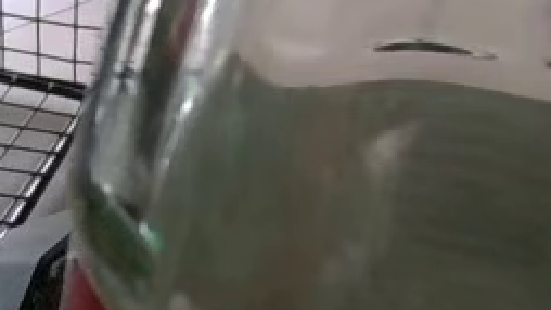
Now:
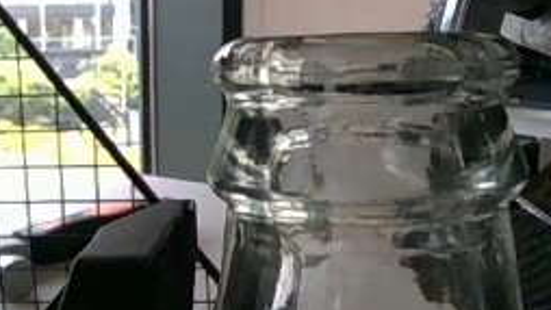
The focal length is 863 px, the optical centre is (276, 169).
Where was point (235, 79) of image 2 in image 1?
out of view
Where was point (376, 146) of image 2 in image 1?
out of view
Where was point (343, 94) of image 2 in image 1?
out of view
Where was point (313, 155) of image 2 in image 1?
out of view
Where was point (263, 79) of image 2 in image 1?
out of view
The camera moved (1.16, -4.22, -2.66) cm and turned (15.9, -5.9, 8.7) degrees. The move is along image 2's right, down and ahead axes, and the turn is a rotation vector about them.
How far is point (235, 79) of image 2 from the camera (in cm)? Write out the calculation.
In image 1: out of view, so can't triangulate
Depth by eye ~ 8.6 cm
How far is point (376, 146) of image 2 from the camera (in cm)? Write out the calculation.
In image 1: out of view, so can't triangulate
Depth by eye ~ 8.1 cm
